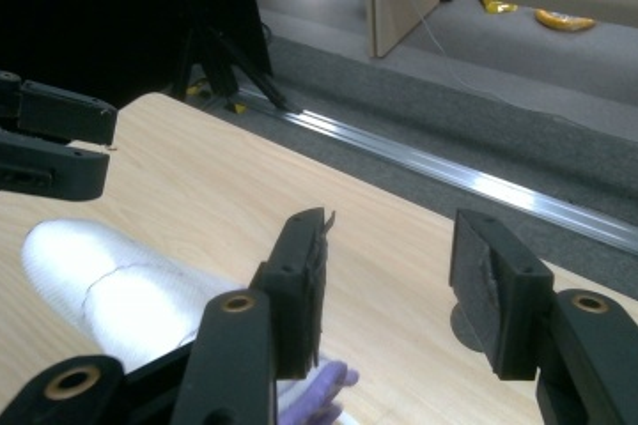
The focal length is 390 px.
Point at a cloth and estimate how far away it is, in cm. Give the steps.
Pixel: (112, 284)
Edge pixels: (97, 342), (140, 245)
Apparent size = √((140 − 97)² + (342 − 245)²) = 106 px
True size ≈ 4.1 cm
Distance = focal length × true size ÷ apparent size = 390 × 4.1 ÷ 106 = 15.1 cm
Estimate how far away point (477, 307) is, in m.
0.09
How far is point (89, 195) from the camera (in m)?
0.17
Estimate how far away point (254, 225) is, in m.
0.40
